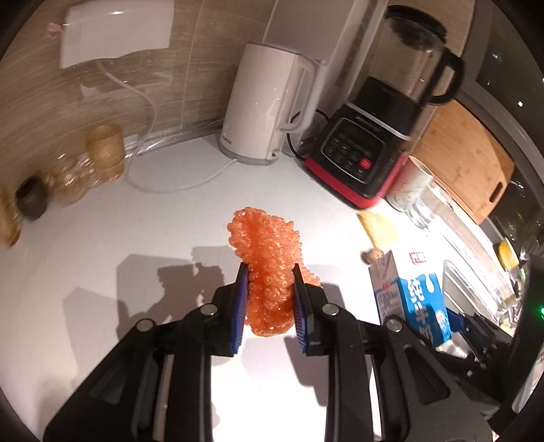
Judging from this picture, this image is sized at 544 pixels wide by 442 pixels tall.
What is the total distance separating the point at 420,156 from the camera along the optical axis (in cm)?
53.6

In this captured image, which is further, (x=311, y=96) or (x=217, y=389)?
(x=311, y=96)

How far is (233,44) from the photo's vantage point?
35.4cm

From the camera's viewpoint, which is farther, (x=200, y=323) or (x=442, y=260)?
(x=442, y=260)

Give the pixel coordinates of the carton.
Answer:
[415,299]

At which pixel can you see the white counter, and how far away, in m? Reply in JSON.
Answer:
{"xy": [102, 255], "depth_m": 0.225}

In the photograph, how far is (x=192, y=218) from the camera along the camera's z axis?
311mm

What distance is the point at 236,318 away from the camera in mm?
73

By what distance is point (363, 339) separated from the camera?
0.063m

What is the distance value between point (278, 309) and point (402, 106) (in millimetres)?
419

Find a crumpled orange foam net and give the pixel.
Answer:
(269,258)

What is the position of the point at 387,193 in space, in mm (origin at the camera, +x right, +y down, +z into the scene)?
(321, -74, 499)

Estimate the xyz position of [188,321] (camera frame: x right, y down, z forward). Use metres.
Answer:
(-0.030, 0.037, 0.068)

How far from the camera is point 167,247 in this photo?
26.7 centimetres

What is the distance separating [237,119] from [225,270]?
295 millimetres

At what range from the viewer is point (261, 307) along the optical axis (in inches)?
4.31

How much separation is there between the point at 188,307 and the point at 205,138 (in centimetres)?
40.4

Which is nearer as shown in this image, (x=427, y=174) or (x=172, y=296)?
(x=172, y=296)

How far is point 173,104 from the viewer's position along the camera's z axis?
14.65 inches

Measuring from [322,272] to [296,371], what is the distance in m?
0.152
